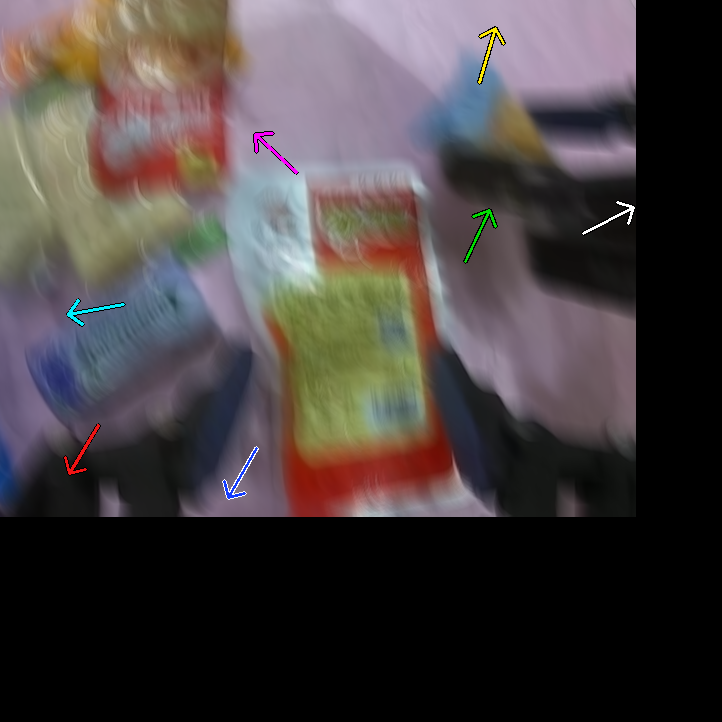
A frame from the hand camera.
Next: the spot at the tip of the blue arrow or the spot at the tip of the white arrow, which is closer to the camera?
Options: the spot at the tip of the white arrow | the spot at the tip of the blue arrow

the spot at the tip of the white arrow

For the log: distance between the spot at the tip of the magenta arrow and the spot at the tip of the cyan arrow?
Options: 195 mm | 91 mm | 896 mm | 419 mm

91 mm

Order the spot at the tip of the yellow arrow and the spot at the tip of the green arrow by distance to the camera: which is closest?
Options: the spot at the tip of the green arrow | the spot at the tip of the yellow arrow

the spot at the tip of the green arrow

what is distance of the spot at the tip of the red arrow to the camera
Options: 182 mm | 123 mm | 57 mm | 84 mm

57 mm

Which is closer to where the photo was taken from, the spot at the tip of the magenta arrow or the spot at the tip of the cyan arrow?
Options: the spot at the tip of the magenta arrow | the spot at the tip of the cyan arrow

the spot at the tip of the cyan arrow

